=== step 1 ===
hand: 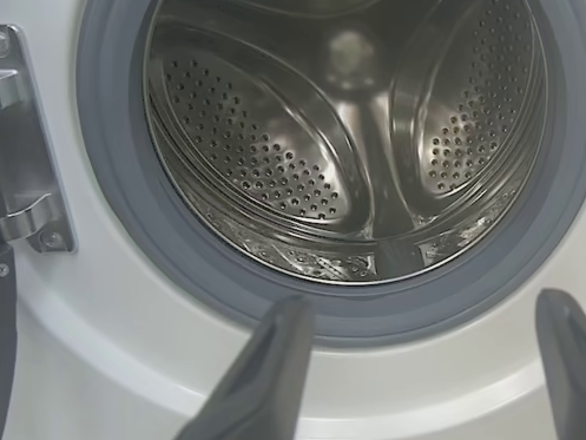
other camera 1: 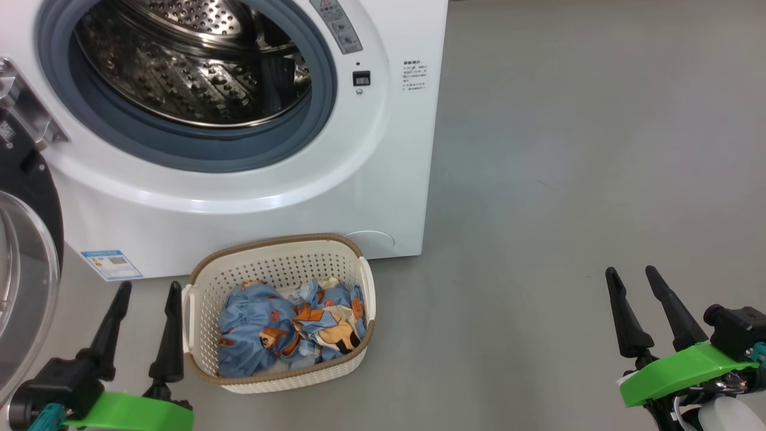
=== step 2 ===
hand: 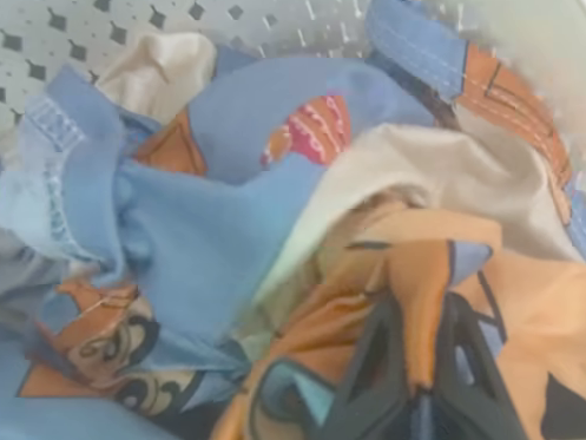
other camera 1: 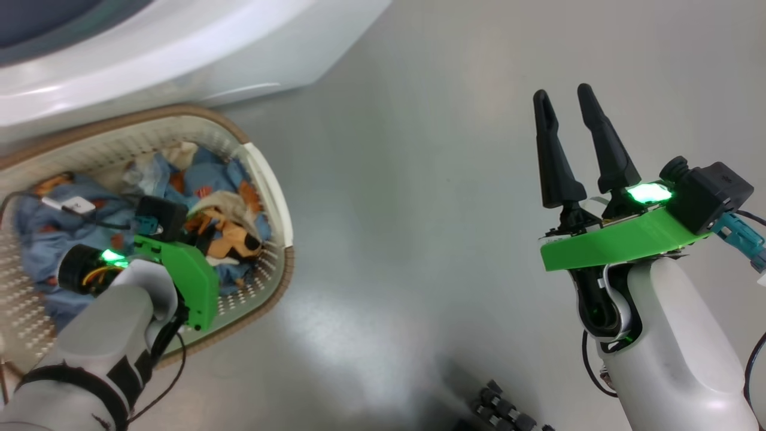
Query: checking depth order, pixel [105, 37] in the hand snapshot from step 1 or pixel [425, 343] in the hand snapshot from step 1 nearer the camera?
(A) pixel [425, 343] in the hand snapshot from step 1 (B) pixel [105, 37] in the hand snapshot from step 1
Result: B
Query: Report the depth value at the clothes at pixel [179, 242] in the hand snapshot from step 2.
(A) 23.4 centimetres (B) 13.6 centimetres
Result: B
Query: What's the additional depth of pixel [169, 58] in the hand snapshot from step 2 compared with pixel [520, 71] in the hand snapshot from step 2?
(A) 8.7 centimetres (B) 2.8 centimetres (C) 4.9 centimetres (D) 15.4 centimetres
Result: C
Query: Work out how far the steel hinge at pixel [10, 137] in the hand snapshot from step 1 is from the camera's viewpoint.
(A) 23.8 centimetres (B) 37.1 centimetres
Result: B
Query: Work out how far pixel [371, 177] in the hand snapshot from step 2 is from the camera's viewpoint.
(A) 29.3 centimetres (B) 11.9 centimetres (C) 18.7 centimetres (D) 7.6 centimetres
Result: B
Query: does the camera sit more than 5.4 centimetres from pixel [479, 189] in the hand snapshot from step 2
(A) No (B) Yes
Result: B
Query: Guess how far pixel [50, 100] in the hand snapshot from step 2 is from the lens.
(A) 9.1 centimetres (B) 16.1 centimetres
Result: B
